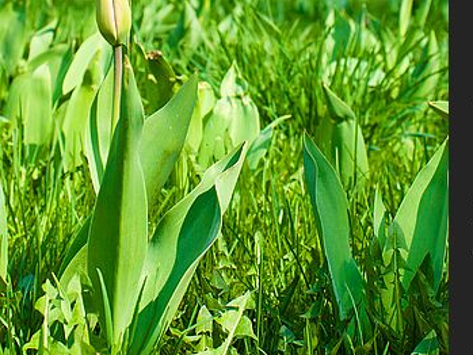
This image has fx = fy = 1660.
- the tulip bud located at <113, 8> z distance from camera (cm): 102.8
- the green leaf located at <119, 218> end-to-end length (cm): 17.4
